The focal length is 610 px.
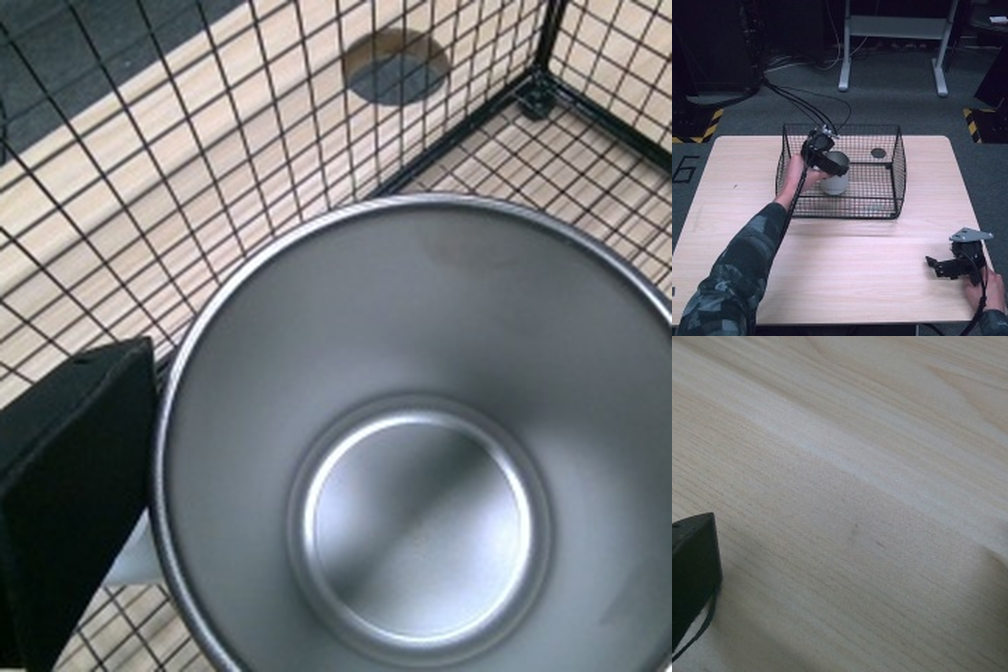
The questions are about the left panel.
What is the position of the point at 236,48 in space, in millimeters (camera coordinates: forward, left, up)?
(296, 47, 138)

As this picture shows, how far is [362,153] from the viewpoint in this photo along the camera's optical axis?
26.2cm

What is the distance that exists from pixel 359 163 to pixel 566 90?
0.097 metres

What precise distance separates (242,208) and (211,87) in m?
0.072

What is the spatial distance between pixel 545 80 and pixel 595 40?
0.044m

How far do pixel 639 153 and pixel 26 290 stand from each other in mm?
257

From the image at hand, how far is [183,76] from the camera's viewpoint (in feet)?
0.951

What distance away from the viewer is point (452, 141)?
0.826 feet

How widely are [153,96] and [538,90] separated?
0.176 metres

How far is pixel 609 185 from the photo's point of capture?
24.1 centimetres

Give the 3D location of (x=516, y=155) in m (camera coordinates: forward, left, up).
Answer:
(0.251, -0.076, 0.076)

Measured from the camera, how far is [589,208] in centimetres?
23.7

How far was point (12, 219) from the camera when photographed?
263 millimetres

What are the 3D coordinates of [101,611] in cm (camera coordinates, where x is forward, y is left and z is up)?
(19.1, 7.1, -8.5)

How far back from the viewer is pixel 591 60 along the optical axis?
0.898ft

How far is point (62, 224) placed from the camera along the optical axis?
0.259 m

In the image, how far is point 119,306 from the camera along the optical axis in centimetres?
24.1
